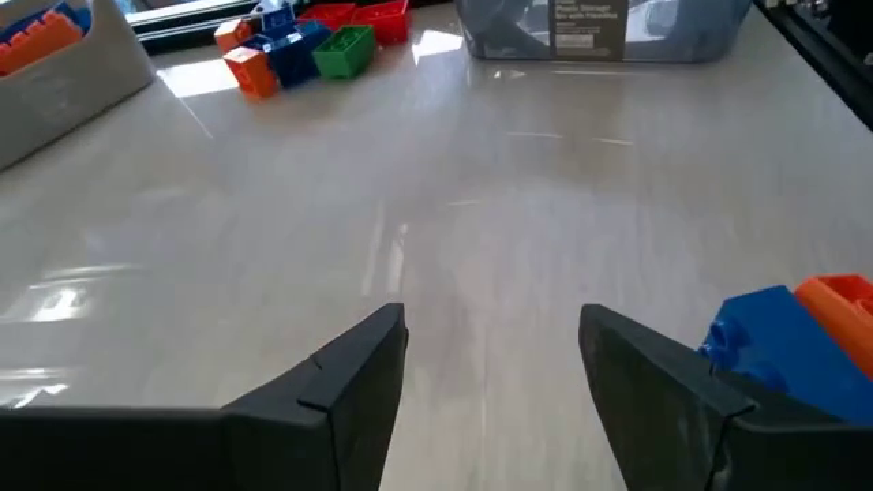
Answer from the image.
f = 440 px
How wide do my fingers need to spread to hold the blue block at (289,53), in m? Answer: 0.033 m, roughly.
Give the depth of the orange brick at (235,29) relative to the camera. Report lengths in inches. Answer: It's roughly 15.8 in from the lens.
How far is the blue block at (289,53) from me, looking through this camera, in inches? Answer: It's 13.8 in away.
